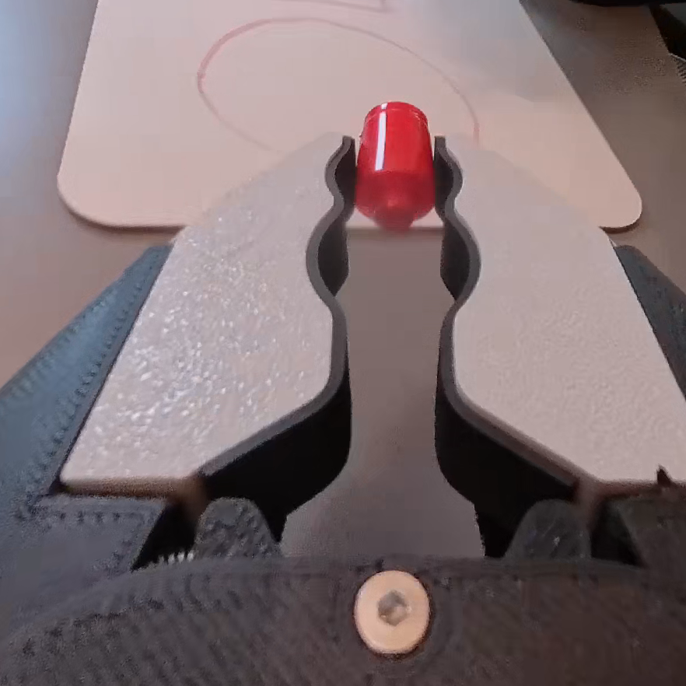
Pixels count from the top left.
* **the whiteboard located at (344, 50) depth estimate:** 27.4 centimetres.
* **range to the surface at (4, 621):** 6.3 centimetres.
* **proximity winner the red cap located at (393, 161) vs the surface at (616, 550):** The surface at (616, 550).
* **farther from lens, the surface at (278, 141) or the surface at (177, 348):** The surface at (278, 141).
* **the surface at (106, 141) depth estimate:** 21.9 centimetres.
